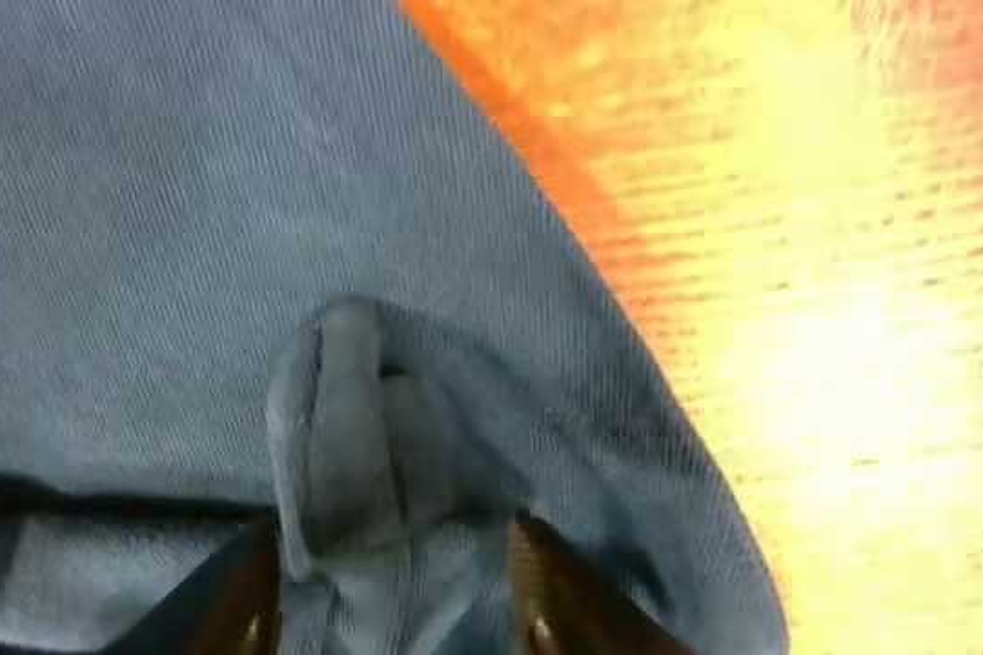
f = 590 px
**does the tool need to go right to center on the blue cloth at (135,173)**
Nope.

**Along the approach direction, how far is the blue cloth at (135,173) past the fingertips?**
Roughly 3.2 cm.

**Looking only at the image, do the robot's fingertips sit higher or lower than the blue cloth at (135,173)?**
The robot's fingertips are lower in the image.

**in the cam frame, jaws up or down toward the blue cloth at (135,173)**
It's up.

